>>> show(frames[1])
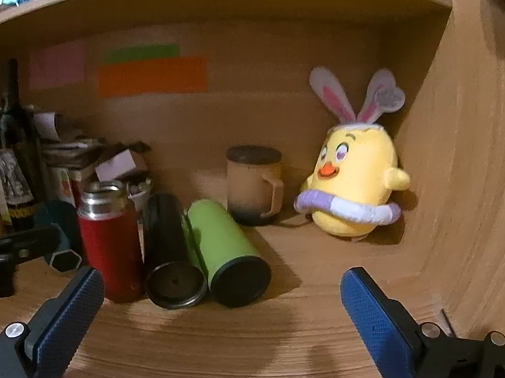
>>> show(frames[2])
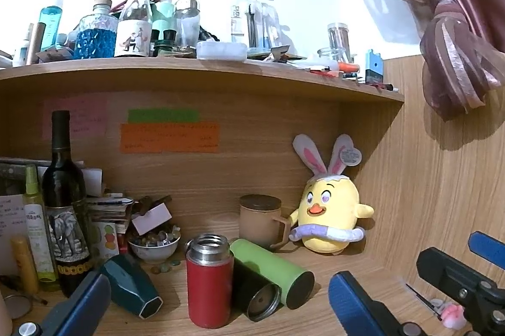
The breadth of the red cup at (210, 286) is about 6 centimeters.
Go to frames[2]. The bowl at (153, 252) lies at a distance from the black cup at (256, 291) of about 22 centimeters.
